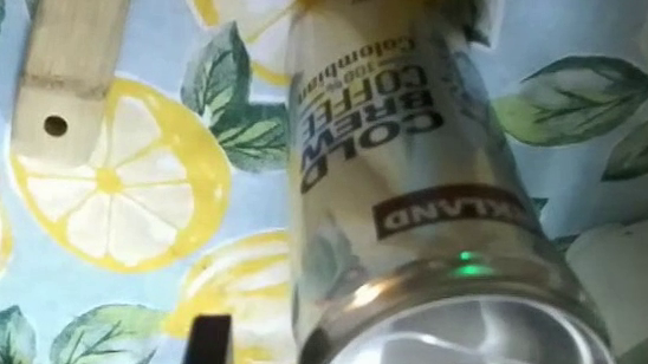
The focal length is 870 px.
Of point 166,216 and the silver cold brew coffee can seen at 414,154, nearest the camera position is the silver cold brew coffee can seen at 414,154.
Of point 144,251 and point 337,131, nearest the camera position is point 337,131.
Of point 311,127 and point 41,222, nearest the camera position is point 311,127.
Of point 593,153 and point 108,6, nearest the camera position is point 108,6.
A string stretched from the silver cold brew coffee can seen at 414,154 to point 108,6 would measure 5 inches.
Point 41,222 and point 337,131 sit about 6 inches from each other.
In the real scene, point 311,127 and point 144,251 are separated by 5 inches, point to point.
